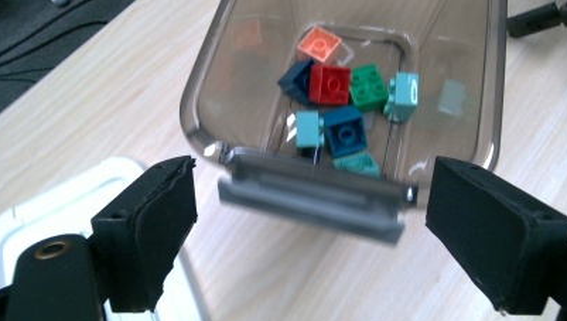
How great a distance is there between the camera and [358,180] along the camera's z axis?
0.146 metres

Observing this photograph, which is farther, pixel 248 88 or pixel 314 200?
pixel 248 88

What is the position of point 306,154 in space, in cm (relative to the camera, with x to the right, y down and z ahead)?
(1.9, -0.5, 26.2)

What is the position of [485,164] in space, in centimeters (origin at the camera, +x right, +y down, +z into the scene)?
(9.4, 0.2, 14.1)

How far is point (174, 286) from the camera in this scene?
25.4 cm

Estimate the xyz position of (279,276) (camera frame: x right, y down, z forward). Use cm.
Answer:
(-0.4, 9.7, 25.6)

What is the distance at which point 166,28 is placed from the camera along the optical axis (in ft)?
1.205

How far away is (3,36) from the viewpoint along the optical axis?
1277 mm

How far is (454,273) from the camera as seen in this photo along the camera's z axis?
242mm

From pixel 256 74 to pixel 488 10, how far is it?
0.536 feet

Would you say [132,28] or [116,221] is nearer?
[116,221]

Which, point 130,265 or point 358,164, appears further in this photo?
point 358,164

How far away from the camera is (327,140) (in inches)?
11.22

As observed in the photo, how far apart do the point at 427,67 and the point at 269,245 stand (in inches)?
9.18

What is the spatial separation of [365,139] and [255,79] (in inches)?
4.27

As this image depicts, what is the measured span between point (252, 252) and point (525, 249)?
0.737ft

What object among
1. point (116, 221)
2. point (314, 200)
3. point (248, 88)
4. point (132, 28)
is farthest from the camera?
point (132, 28)

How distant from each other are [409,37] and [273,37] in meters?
0.151

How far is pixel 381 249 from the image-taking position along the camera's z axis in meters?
0.255

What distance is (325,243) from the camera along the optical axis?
0.856 feet

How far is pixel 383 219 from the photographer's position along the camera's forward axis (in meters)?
0.138

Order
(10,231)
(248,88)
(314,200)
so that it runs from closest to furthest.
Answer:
(314,200) → (248,88) → (10,231)
